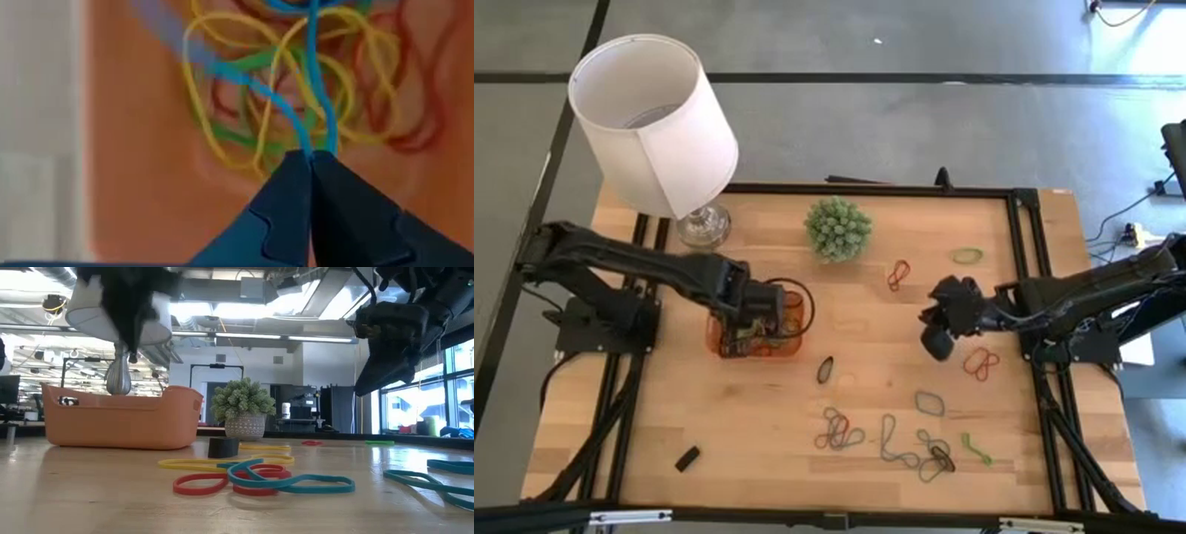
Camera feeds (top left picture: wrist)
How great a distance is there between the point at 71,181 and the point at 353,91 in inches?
6.23

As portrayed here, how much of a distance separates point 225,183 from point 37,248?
0.125 m

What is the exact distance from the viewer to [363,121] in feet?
0.680

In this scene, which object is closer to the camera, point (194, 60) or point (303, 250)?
point (303, 250)

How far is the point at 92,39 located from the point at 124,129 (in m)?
0.047

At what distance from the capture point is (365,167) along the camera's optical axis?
0.214 meters

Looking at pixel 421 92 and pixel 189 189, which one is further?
pixel 189 189

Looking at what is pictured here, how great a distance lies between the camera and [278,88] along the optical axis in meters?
0.208

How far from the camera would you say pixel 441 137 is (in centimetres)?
20.4

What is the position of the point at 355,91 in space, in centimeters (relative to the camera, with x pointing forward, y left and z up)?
(20.2, -5.4, 1.9)

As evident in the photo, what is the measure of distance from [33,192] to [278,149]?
142 mm

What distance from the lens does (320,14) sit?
0.185 m

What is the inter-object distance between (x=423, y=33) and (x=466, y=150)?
0.058m

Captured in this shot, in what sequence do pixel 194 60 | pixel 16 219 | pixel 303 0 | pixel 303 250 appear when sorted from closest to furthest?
pixel 303 250 < pixel 303 0 < pixel 194 60 < pixel 16 219

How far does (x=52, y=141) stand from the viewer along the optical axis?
9.67 inches

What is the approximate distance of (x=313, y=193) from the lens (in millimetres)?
88

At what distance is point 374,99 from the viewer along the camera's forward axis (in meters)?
0.203

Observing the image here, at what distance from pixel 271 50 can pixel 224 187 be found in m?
0.075

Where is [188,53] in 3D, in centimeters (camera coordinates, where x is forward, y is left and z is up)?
(21.2, 2.3, 3.8)

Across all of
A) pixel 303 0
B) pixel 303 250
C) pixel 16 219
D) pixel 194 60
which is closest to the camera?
pixel 303 250

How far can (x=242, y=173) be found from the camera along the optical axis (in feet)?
0.749

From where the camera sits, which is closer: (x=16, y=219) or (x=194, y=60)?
(x=194, y=60)

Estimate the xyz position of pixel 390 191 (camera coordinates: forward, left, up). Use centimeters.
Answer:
(21.5, -7.4, -2.7)
